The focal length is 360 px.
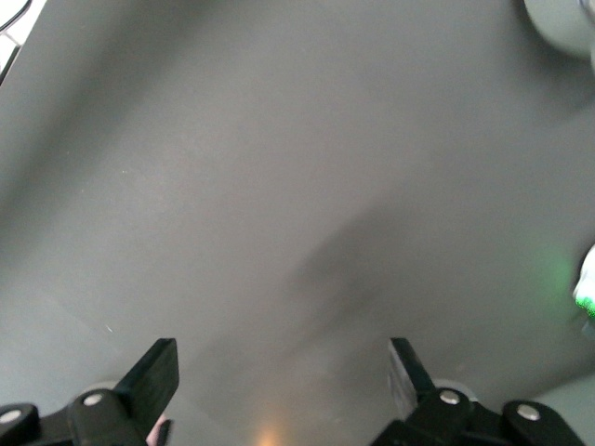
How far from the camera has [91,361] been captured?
2.864 ft

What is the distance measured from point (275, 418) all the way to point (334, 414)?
147 millimetres

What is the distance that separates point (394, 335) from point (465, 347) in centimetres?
14.7

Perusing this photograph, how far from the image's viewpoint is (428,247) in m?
0.66

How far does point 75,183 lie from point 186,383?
1.714ft

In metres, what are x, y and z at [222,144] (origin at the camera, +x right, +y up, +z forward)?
(-0.134, 0.139, 0.623)

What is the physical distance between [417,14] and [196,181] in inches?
17.60

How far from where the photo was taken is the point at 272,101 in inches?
23.09

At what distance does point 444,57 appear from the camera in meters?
0.54

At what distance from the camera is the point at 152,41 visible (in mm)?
567

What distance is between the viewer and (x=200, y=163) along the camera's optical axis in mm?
641

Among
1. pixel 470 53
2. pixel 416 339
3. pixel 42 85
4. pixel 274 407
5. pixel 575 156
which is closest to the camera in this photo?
pixel 470 53

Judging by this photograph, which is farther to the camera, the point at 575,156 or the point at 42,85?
the point at 42,85

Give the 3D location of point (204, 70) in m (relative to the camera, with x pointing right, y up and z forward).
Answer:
(-0.155, 0.249, 0.577)

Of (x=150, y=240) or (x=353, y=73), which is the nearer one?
(x=353, y=73)

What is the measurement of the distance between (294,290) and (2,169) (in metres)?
0.61

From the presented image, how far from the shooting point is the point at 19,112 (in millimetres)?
638

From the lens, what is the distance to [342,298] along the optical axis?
72.3 centimetres

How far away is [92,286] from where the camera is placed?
77.9cm

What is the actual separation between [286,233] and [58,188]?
1.487 ft

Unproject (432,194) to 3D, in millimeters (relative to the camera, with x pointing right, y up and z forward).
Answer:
(229, 51, 621)

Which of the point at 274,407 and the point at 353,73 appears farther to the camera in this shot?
the point at 274,407

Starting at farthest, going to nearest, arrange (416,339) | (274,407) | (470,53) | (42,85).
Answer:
(274,407) > (416,339) > (42,85) > (470,53)
